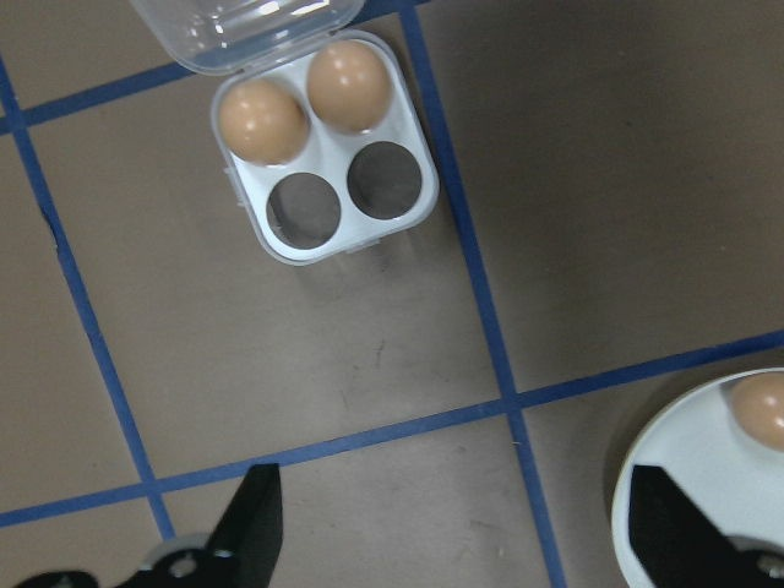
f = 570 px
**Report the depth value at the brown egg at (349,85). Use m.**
around 0.261 metres

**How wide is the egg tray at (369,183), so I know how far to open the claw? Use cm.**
around 10.0 centimetres

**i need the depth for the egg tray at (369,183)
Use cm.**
around 31.8 centimetres

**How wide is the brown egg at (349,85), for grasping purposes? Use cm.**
around 3.9 centimetres

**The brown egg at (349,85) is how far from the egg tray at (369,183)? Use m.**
around 0.066 metres

